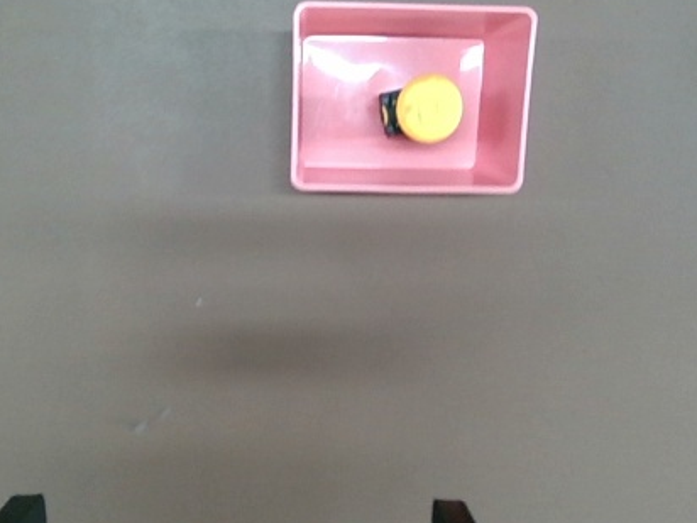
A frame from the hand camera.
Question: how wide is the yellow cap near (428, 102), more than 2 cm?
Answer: Yes

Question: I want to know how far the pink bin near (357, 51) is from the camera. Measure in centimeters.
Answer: 45

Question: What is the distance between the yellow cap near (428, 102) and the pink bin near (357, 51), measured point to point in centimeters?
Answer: 9

